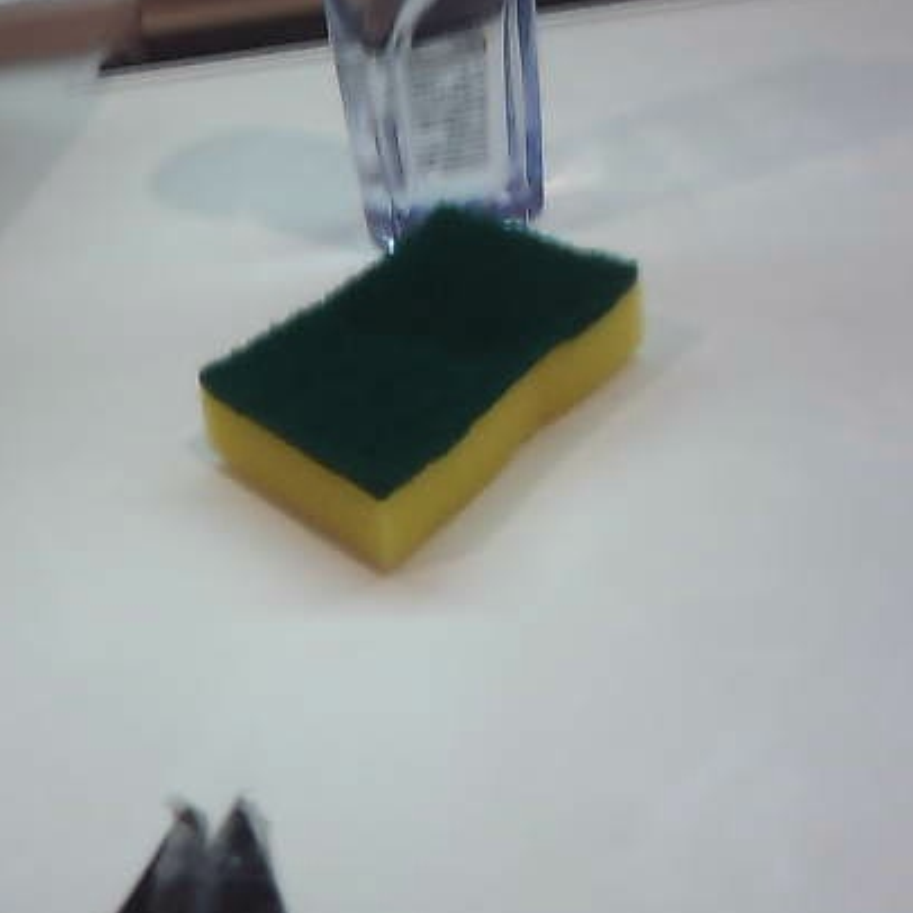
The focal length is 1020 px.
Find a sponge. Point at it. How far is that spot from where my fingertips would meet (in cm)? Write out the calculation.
Where the fingertips would meet: at (220, 820), depth ≈ 9.6 cm
Sponge: at (372, 412), depth ≈ 25.0 cm
Forward = object depth - fingertip depth = 25.0 - 9.6 = 15.4 cm
Right of the fingertips ≈ 2.3 cm
Down from the fingertips ≈ -3.9 cm
Straight-line distance = sqrt(forward^2 + right^2 + down^2) = sqrt(15.4^2 + 2.3^2 + (-3.9)^2) = 16.1 cm
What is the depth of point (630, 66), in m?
0.424
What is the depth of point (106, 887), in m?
0.200
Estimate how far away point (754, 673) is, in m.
0.208
